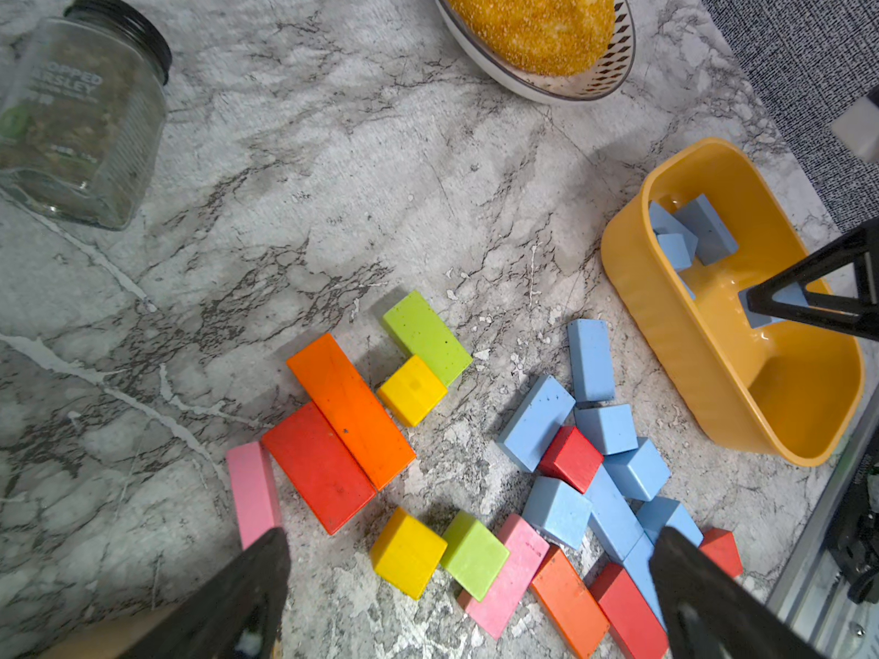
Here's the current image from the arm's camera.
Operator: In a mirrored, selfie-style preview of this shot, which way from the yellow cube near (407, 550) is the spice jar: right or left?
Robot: right
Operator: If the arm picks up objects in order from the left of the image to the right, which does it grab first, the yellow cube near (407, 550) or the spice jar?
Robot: the spice jar
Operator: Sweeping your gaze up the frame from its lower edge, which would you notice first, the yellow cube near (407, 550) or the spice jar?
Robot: the yellow cube
